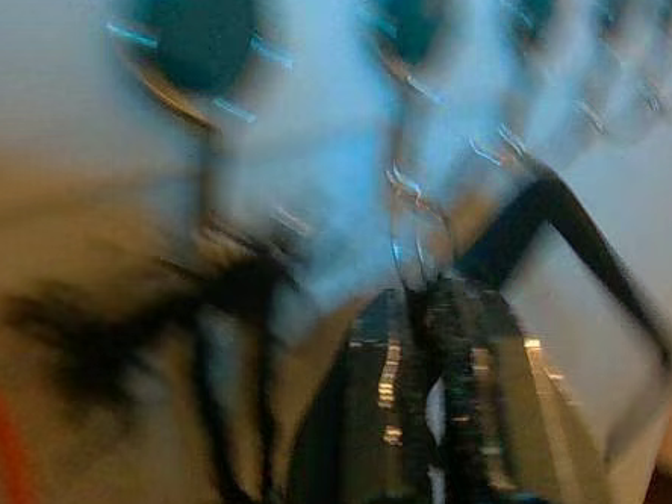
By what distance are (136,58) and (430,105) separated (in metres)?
0.068

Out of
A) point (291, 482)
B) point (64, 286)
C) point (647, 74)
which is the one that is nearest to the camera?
point (291, 482)

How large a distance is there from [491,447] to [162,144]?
0.222 feet

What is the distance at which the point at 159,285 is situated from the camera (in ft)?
0.327

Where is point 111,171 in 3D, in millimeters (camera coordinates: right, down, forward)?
(-35, -13, 97)

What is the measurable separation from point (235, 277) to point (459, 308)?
0.131 ft

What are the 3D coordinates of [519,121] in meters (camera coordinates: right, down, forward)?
(0.048, -0.034, 0.158)

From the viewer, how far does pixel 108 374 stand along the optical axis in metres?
0.098

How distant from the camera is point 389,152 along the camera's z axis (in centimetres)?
13.2

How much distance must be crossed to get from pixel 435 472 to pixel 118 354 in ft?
0.171

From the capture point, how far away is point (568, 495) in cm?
6.6

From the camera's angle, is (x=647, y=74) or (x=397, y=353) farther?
(x=647, y=74)

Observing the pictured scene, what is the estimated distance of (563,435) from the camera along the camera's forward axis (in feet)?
0.237

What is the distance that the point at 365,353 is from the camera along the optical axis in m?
0.085

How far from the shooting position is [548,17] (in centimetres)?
15.5

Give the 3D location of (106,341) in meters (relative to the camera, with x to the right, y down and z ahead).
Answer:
(-0.035, 0.014, 0.097)

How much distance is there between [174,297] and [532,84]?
0.109 meters

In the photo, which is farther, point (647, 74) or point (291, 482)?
point (647, 74)

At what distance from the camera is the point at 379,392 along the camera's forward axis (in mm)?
80

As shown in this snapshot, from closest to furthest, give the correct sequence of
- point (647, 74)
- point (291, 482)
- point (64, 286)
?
point (291, 482), point (64, 286), point (647, 74)

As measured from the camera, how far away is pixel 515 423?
73 millimetres

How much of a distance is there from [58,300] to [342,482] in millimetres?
50

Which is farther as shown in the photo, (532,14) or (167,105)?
(532,14)
